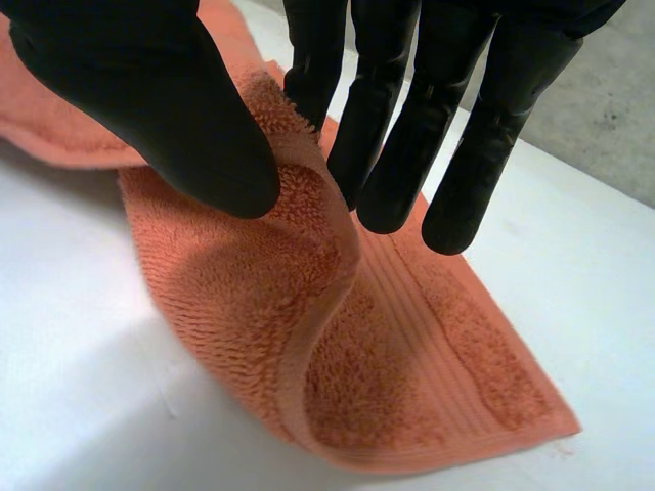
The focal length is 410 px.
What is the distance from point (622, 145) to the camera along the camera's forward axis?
0.531m

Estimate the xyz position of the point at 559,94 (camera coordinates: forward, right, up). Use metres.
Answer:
(0.554, 0.326, 0.205)

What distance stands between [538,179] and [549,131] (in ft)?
0.475

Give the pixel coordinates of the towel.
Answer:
(306, 337)

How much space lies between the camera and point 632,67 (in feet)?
1.641

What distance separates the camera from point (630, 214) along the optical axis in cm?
48.7

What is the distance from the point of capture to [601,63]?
1.697 ft

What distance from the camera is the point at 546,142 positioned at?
1.910 ft

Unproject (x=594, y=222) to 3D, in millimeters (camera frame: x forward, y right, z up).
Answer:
(436, 295, 21)

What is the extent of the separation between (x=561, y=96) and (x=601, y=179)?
0.420 ft

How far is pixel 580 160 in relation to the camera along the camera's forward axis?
22.18 inches

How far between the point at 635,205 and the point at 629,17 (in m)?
0.229

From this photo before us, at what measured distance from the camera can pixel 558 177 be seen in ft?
1.656

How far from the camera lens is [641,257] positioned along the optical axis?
16.22 inches
